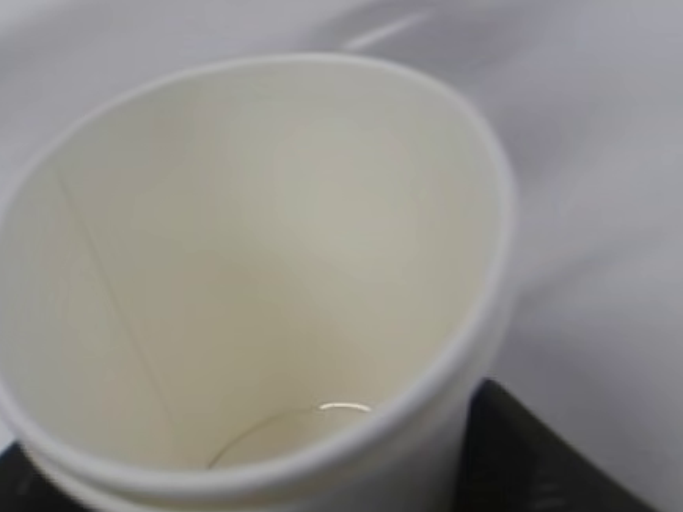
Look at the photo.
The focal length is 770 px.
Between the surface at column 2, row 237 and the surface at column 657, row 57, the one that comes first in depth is the surface at column 2, row 237.
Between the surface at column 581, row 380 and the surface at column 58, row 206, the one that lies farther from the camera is the surface at column 581, row 380.
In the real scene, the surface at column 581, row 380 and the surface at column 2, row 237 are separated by 129 mm, point to point.
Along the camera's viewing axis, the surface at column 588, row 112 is 251 mm out.
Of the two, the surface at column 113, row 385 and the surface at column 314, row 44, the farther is the surface at column 314, row 44.
